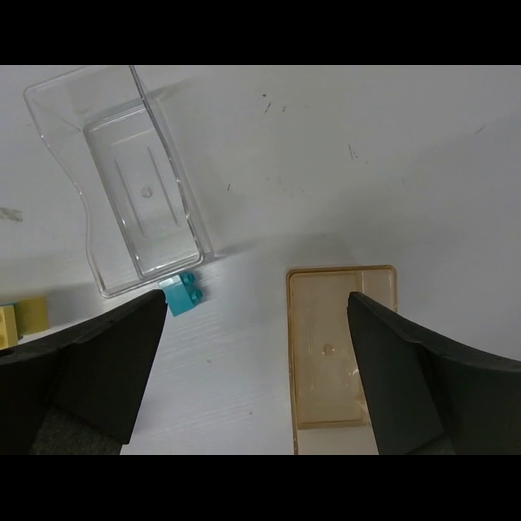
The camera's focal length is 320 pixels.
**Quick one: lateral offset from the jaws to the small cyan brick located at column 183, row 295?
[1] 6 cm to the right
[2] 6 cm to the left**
[2]

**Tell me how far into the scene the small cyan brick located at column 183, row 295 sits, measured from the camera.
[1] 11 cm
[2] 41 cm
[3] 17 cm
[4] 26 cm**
[4]

